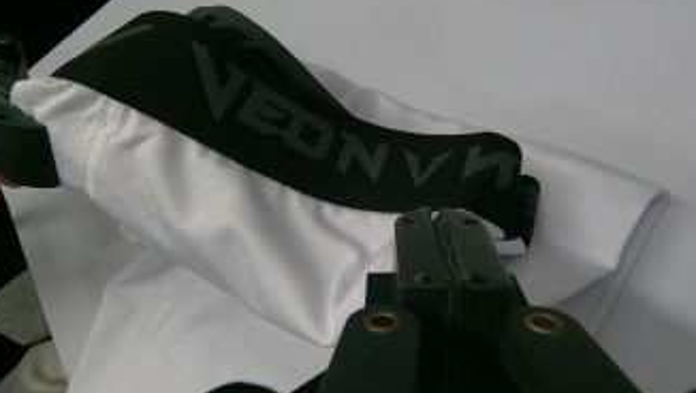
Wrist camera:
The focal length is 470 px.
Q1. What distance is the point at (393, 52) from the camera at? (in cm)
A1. 25.6 cm

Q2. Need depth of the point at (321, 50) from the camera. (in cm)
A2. 29.1 cm

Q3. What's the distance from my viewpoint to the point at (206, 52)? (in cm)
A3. 15.8 cm

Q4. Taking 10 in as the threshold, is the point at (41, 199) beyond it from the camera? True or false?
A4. True

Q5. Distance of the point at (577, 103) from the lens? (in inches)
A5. 7.2 in

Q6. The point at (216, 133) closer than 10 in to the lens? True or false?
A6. True

